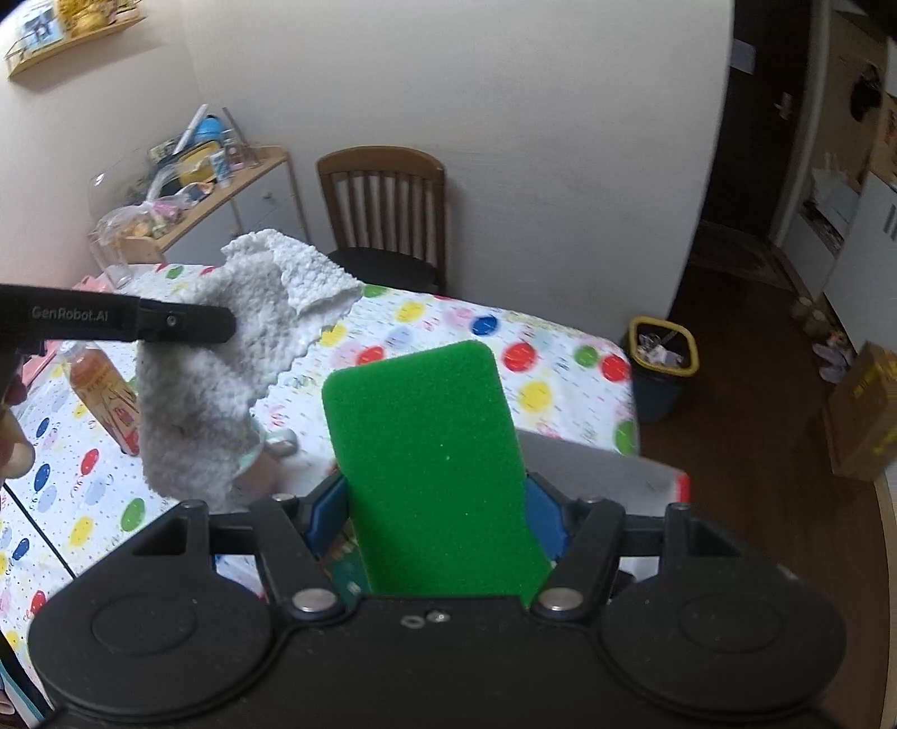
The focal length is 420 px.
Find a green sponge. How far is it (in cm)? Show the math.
Pixel: (421, 429)
Endpoints: (350, 507), (522, 463)
Span in pixels = √((522 - 350)² + (507 - 463)²) = 178 px
Physical span ≈ 6.2 cm
Distance from the camera = focal length × physical span / span in pixels = 420 × 6.2 / 178 = 14.6 cm
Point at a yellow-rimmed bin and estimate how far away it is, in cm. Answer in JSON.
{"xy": [659, 386], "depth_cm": 113.8}
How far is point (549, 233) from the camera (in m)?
1.14
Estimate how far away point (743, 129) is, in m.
1.65
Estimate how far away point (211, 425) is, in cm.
15.8
